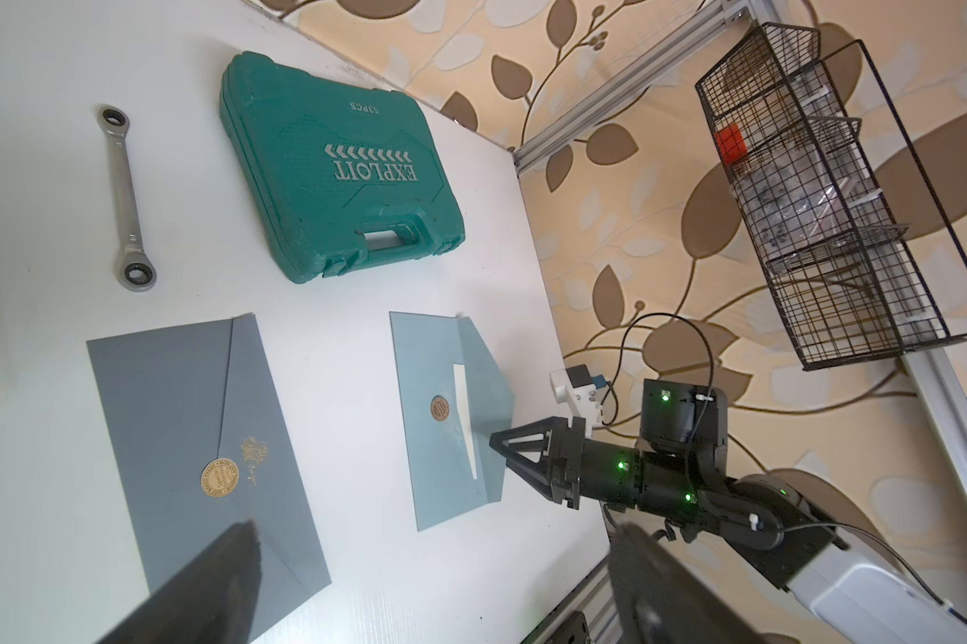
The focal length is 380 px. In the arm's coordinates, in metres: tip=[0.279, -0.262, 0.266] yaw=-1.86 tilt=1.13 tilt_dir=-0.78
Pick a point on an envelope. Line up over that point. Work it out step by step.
Envelope: at (189, 398)
Spot straight below the gripper: (176, 534)
Gap right in the image: about -0.015 m (measured parallel to the ground, though from here the point appears right of the landing spot)
Gap up in the image: about 0.084 m
Image right, in the arm's axes = (cos(yaw), sin(yaw)) = (cos(-1.86), sin(-1.86)) = (-0.285, -0.958)
Image up, in the arm's axes = (-sin(yaw), cos(yaw)) = (0.958, -0.285)
Move = gap right * image right + gap up * image up = -0.015 * (-0.285, -0.958) + 0.084 * (0.958, -0.285) = (0.085, -0.010) m
New position = tip + move = (0.279, -0.262) + (0.085, -0.010) = (0.364, -0.272) m
Distance to move = sqrt(0.085^2 + (-0.010)^2) = 0.086 m
Lined up before moving (within 0.02 m)? 0.086 >= 0.02, so no
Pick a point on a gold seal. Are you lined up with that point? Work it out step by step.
Gold seal: at (219, 475)
Spot straight below the gripper: (176, 534)
Gap right in the image: about 0.017 m
Gap up in the image: about 0.036 m
Image right, in the arm's axes = (cos(yaw), sin(yaw)) = (cos(-1.86), sin(-1.86)) = (-0.285, -0.958)
Image up, in the arm's axes = (-sin(yaw), cos(yaw)) = (0.958, -0.285)
Move = gap right * image right + gap up * image up = 0.017 * (-0.285, -0.958) + 0.036 * (0.958, -0.285) = (0.030, -0.027) m
New position = tip + move = (0.279, -0.262) + (0.030, -0.027) = (0.309, -0.289) m
Distance to move = sqrt(0.030^2 + (-0.027)^2) = 0.040 m
Lined up (within 0.02 m)? 0.040 >= 0.02, so no
